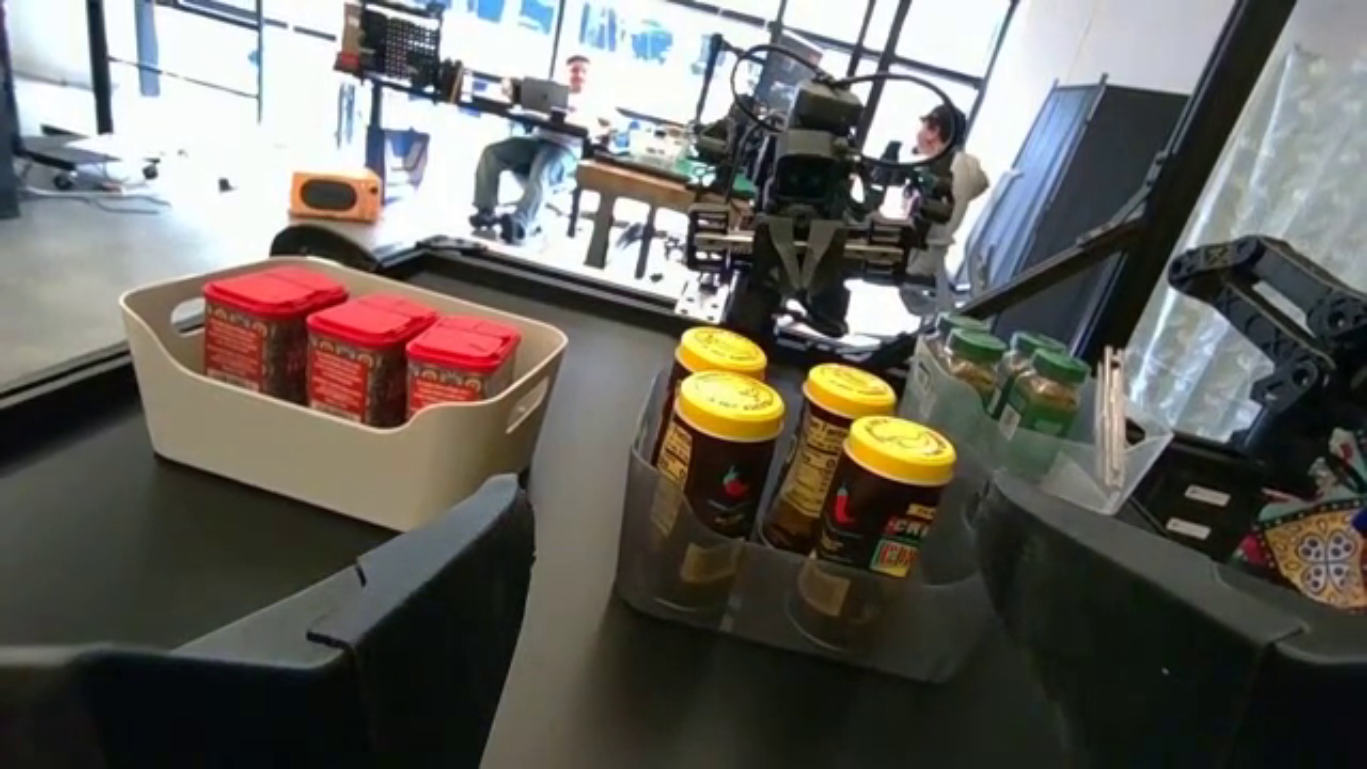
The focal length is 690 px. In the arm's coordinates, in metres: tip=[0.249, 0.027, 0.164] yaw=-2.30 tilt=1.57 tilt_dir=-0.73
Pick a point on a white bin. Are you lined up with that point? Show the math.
White bin: at (342, 464)
Going straight down, the gripper lands: below the picture
Offset right in the picture ≈ -0.162 m
Offset up in the picture ≈ 0.227 m
Picture right, in the arm's axes = (cos(yaw), sin(yaw)) = (cos(-2.30), sin(-2.30)) = (-0.666, -0.746)
Picture up, in the arm's axes = (-sin(yaw), cos(yaw)) = (0.746, -0.666)
Move = offset right × picture right + offset up × picture up = -0.162 × (-0.666, -0.746) + 0.227 × (0.746, -0.666) = (0.277, -0.030) m
New position = tip + move = (0.249, 0.027) + (0.277, -0.030) = (0.526, -0.003) m
Length of the move = √(0.277² + (-0.030)²) = 0.279 m
Lined up (within 0.02 m)? 0.279 ≥ 0.02, so no
